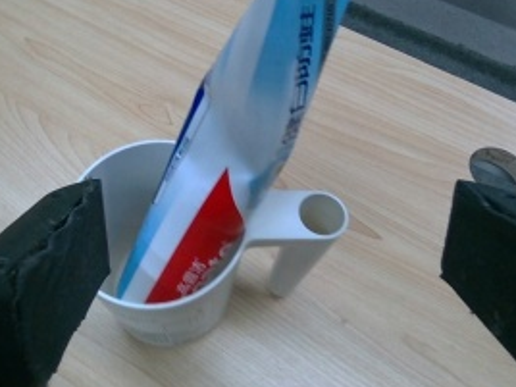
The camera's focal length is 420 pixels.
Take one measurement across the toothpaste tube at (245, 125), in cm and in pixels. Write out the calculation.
True size ≈ 3.8 cm
Edge pixels: (193, 104), (293, 146)
Size in the image = √((293 − 193)² + (146 − 104)²) = 108 px
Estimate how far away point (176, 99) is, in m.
0.332
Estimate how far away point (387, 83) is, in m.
0.361
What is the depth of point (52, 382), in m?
0.219
